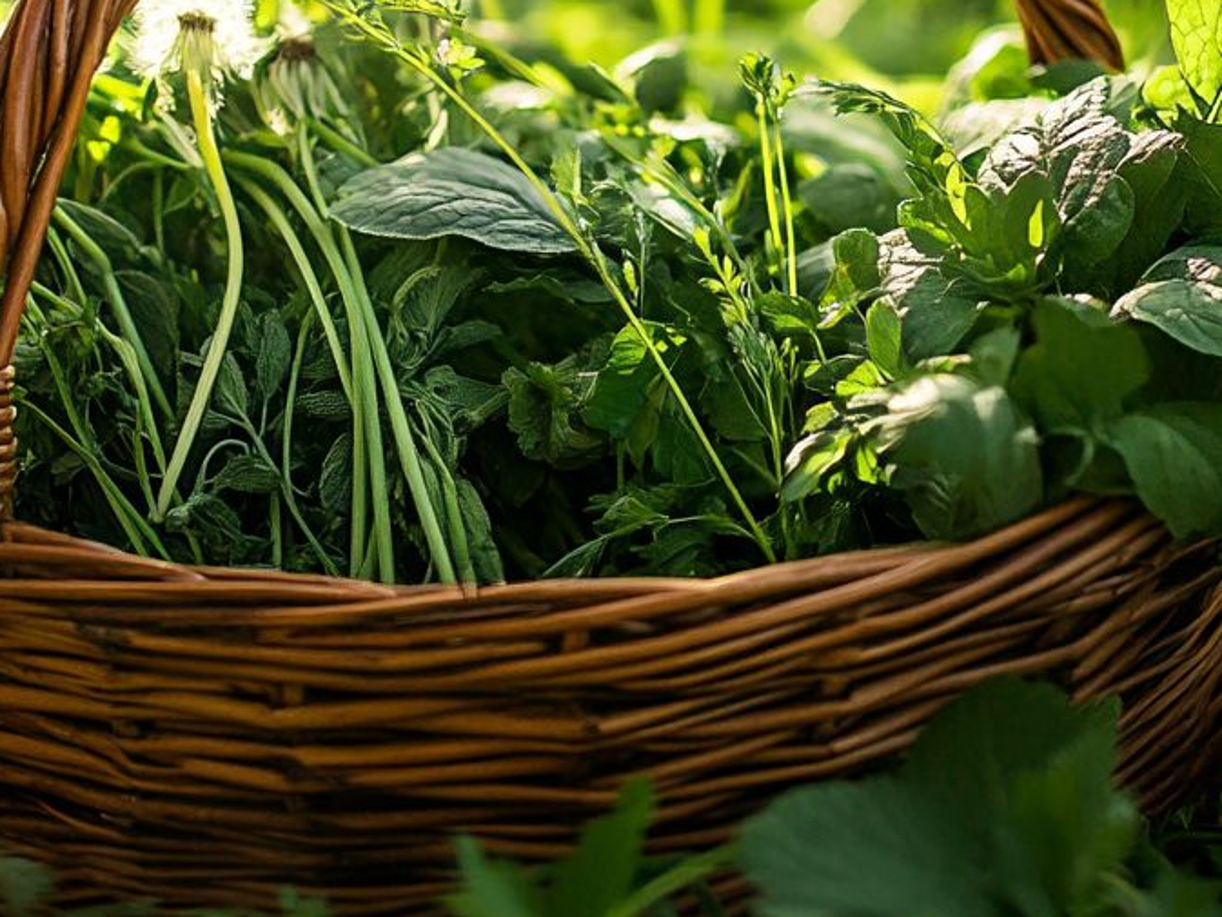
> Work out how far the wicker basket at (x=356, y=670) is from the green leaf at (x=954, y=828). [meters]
0.129
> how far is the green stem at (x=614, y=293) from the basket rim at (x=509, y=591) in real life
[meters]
0.082
